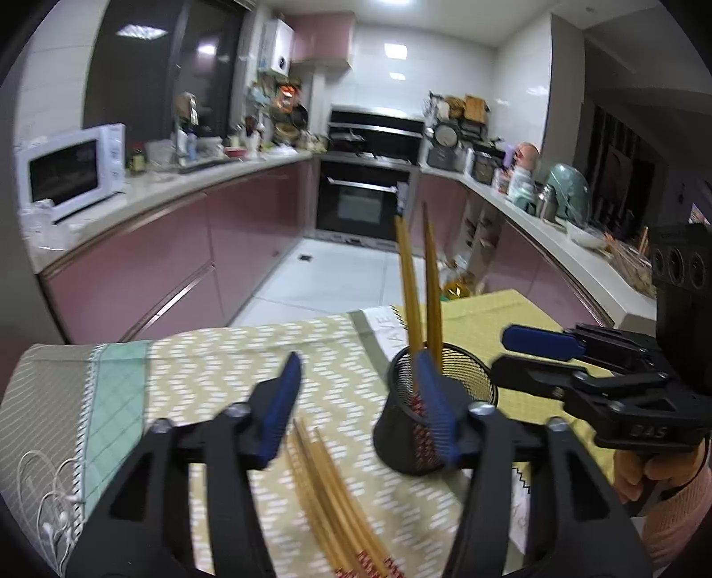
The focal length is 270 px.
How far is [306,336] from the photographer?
332 millimetres

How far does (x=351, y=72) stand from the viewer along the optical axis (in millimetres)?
2066

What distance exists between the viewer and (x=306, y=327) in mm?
340

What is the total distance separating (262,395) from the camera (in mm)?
85

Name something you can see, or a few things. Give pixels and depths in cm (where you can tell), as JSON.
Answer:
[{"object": "black mesh holder", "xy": [398, 439]}, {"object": "cloth-covered counter", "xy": [232, 369], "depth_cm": 27.4}]

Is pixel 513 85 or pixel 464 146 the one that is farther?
pixel 464 146

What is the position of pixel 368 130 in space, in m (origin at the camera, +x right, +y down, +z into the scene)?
(0.098, -1.444, 2.238)

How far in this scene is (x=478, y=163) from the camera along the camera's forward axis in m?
1.685

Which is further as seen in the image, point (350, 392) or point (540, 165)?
point (540, 165)

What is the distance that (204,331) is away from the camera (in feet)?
0.989

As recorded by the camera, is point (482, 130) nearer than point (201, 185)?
No

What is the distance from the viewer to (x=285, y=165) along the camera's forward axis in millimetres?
1659

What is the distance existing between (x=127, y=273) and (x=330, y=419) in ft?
2.442

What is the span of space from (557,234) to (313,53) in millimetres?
2477

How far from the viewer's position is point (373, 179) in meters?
2.123

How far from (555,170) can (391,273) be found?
4.560ft

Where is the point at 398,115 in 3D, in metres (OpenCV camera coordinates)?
(0.381, -1.600, 2.178)

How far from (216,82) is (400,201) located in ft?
5.999
